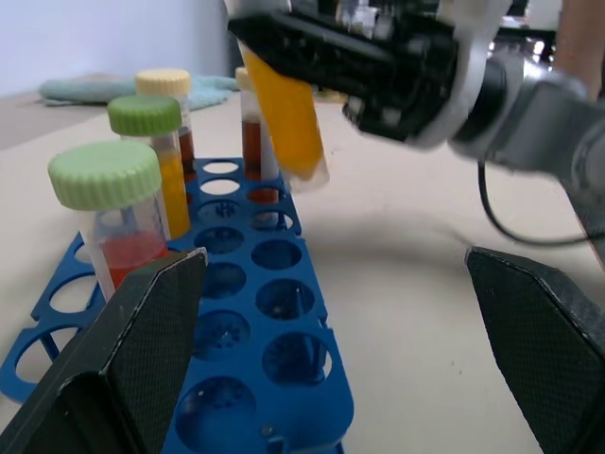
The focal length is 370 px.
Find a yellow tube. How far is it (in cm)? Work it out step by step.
Position in the image: (285, 96)
Edge pixels: (266, 122), (314, 107)
Apparent span = sqrt((314 - 266)^2 + (122 - 107)^2) = 50 px
Actual span: about 2.6 cm
Distance = focal length * actual span / apparent span = 370 * 2.6 / 50 = 19.2 cm
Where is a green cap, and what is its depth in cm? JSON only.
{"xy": [104, 175], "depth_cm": 13.1}
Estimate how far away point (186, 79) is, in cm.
25.4
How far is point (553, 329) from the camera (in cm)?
6.7
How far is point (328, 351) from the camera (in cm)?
15.8
